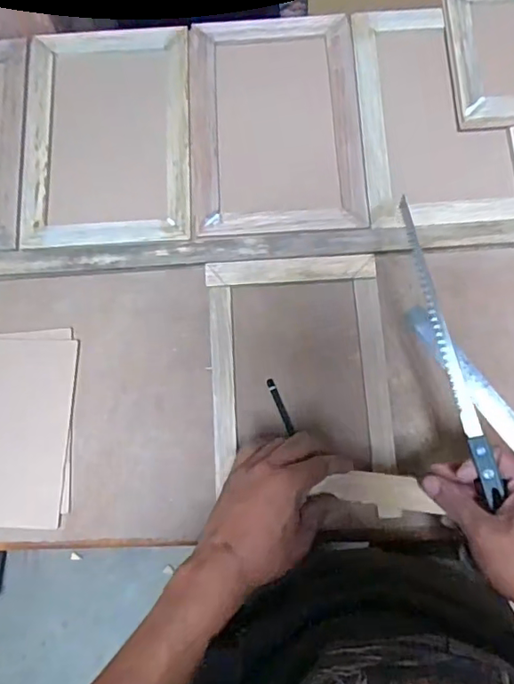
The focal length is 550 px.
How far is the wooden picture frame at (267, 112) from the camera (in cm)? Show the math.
Opposite edges: (278, 19), (278, 232)
Actual size ≈ 26.8 cm
Apparent size = 232 − 19 = 213 px
Distance = focal length × actual size ÷ apparent size = 550 × 26.8 ÷ 213 = 69.2 cm
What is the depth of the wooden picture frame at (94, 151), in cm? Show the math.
Opposite edges: (106, 31), (106, 245)
Actual size ≈ 26.8 cm
Apparent size = 245 − 31 = 214 px
Distance = focal length × actual size ÷ apparent size = 550 × 26.8 ÷ 214 = 68.9 cm
